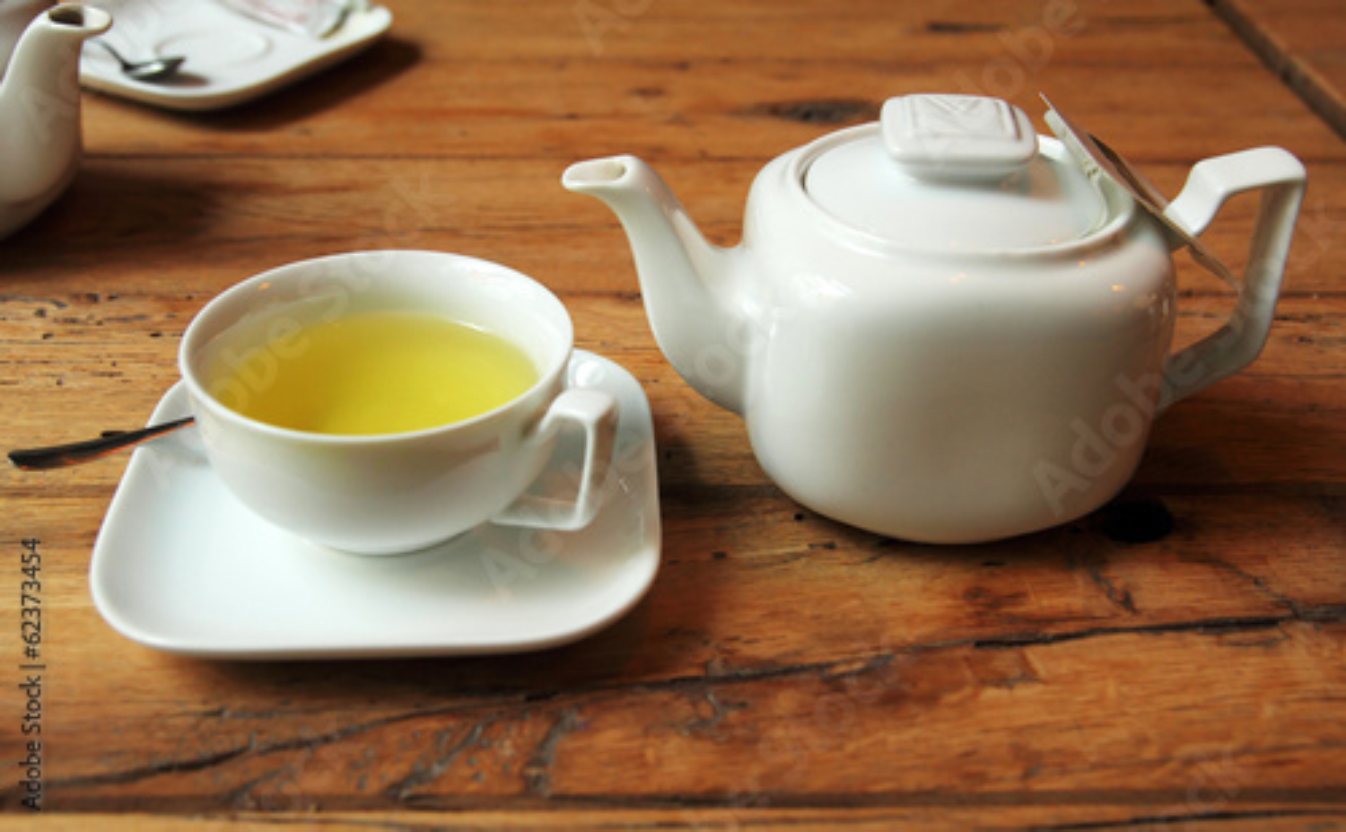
The z-distance from the camera to the white teacup is 0.498 metres.
Measured point to point, the white saucer at x=359, y=599 and the white teacup at x=410, y=461 are 0.048 metres apart.
Measured from the camera, the metal spoon at x=146, y=68 is 0.834 metres away.
The estimated depth of the teapot lid from the camera is 0.533 metres.
In the real scene, the metal spoon at x=146, y=68 and the tea bag tag at x=1131, y=184 are separated by 0.465 metres, point to point.
The white teapot at x=946, y=310 lies at roughly 0.511 metres from the camera.
The Euclidean distance from the teapot lid at x=954, y=179 to the white teapot at x=946, y=310 measures 0.044 metres.
The camera is separated from the tea bag tag by 0.543 metres.
